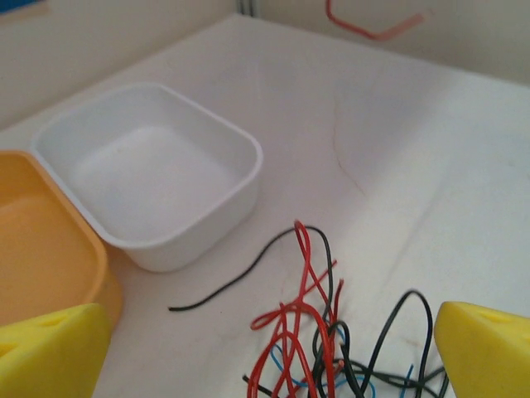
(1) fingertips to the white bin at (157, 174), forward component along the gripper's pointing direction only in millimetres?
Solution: 291
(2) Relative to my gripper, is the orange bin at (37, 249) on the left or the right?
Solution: left
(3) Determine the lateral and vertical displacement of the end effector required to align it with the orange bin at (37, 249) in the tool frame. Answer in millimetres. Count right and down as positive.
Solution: -232, 114
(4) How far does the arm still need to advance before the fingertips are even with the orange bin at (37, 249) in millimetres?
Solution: 199
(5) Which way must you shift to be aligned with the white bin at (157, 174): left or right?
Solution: left
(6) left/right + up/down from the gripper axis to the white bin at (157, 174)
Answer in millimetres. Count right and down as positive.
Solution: -132, 70
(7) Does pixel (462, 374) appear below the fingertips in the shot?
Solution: yes
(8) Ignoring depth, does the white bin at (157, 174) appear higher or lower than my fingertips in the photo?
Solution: higher
